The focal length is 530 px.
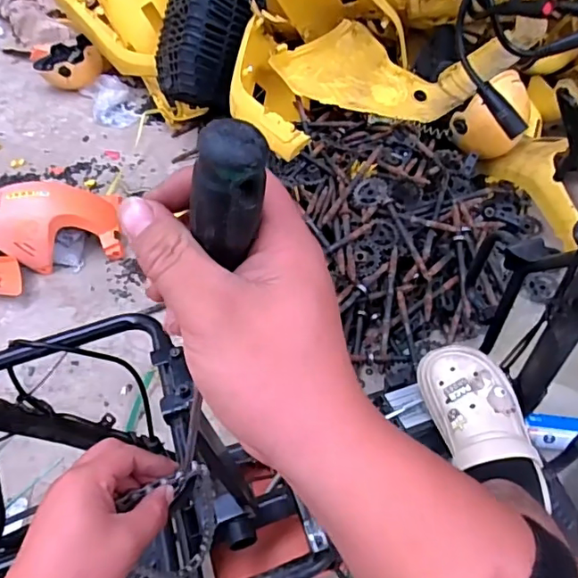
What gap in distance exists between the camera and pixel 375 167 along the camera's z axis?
1438mm

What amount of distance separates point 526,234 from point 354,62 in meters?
0.77

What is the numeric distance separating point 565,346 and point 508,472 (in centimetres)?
18.2

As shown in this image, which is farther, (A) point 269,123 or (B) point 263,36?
(B) point 263,36

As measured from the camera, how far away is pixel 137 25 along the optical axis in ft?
7.22

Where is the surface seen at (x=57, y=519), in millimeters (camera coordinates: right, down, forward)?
(-152, 152, 348)

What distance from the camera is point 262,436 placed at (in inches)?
7.97

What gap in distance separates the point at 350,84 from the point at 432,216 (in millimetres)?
594

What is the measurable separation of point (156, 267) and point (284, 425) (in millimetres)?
79

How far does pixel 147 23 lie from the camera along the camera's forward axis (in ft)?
7.26

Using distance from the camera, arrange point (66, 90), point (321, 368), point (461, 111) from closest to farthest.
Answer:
1. point (321, 368)
2. point (461, 111)
3. point (66, 90)

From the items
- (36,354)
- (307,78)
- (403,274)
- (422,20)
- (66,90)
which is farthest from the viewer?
(66,90)

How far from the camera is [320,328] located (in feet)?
0.67

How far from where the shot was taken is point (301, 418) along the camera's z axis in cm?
19.7

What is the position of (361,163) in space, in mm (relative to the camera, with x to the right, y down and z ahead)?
(203, -350, 1480)

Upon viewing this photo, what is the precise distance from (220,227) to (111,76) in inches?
96.65

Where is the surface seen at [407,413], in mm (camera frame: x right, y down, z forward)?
(187, 197, 839)

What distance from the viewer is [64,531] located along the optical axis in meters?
0.34

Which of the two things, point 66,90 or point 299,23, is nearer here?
point 299,23

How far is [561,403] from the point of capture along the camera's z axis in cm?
132.2

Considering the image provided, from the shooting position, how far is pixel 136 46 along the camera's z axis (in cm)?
219.4

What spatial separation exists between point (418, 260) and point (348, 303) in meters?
0.20

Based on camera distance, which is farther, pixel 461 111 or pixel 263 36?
pixel 263 36
